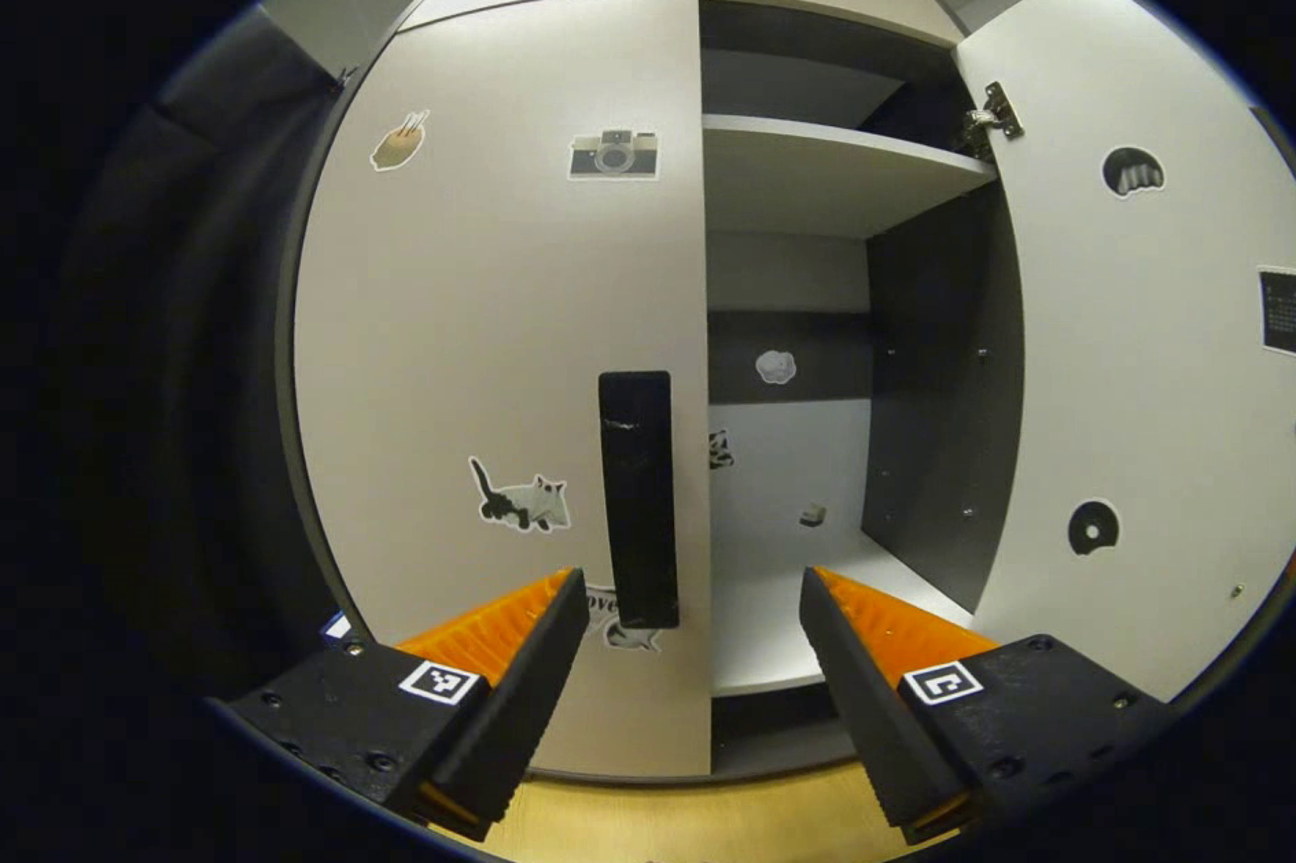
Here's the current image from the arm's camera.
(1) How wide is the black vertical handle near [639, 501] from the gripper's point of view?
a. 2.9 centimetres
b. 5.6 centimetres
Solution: a. 2.9 centimetres
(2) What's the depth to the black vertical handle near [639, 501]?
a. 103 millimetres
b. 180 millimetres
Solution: b. 180 millimetres
